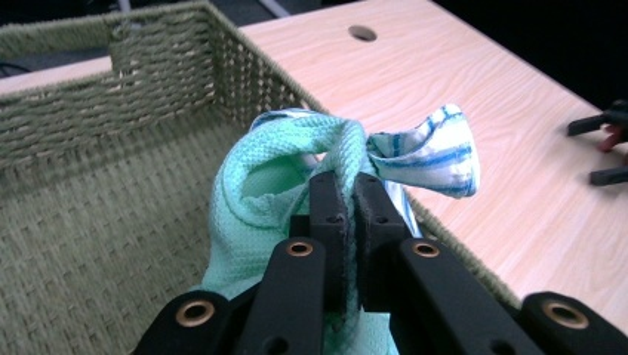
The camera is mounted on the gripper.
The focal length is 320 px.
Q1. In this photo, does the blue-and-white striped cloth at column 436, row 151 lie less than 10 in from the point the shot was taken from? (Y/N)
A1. Y

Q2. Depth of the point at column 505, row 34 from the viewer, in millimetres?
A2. Estimated at 1259 mm.

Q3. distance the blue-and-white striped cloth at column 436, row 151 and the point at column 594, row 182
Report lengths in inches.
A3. Somewhere around 17.2 in.

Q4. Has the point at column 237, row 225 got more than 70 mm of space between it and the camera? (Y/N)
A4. Y

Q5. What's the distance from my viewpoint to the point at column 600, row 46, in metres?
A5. Around 1.014 m.

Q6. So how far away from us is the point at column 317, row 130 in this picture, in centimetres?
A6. Approximately 15.2 cm.

